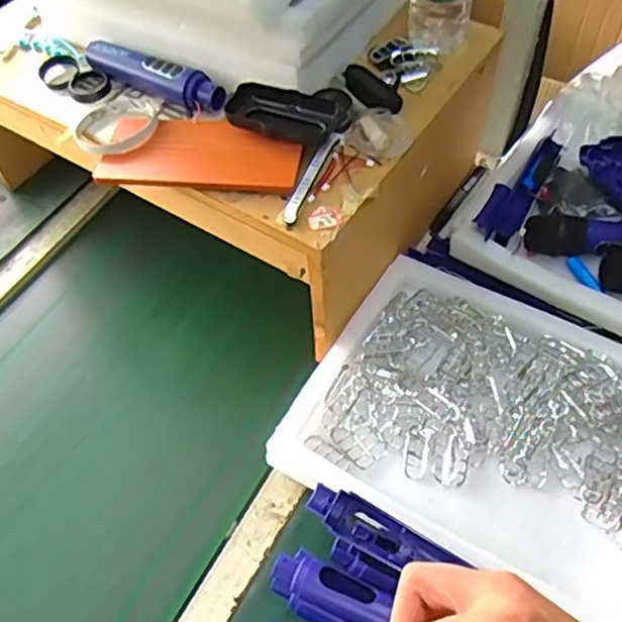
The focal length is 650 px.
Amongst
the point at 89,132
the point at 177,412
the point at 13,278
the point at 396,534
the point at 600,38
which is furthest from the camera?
the point at 600,38

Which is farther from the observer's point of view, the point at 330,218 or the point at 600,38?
the point at 600,38

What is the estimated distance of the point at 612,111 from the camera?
31.64 inches

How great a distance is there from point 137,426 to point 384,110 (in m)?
0.436

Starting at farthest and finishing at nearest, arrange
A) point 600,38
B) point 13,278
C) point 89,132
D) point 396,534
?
point 600,38 → point 13,278 → point 89,132 → point 396,534

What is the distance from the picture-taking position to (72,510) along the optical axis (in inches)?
26.13

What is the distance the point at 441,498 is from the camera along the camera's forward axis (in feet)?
2.013

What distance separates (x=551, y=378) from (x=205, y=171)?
1.338 ft

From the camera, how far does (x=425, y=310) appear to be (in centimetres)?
73.0

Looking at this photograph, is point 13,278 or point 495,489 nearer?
point 495,489

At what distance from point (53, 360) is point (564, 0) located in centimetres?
120.1

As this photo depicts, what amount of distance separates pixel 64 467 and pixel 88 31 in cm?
48.4

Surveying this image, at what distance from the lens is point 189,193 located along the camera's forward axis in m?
0.623

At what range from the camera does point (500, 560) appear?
0.558 metres

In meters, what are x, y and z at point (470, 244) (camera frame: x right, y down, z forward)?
(0.180, -0.075, 0.733)

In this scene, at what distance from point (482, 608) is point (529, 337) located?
439mm

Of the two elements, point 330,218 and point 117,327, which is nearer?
point 330,218

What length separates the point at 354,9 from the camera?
658mm

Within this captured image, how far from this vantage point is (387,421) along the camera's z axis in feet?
2.143

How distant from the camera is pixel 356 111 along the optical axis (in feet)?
2.171

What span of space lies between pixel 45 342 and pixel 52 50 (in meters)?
0.342

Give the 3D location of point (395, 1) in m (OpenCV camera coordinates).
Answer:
(0.095, -0.347, 0.726)

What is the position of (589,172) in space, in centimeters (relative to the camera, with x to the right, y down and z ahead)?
(32.9, -16.4, 76.6)
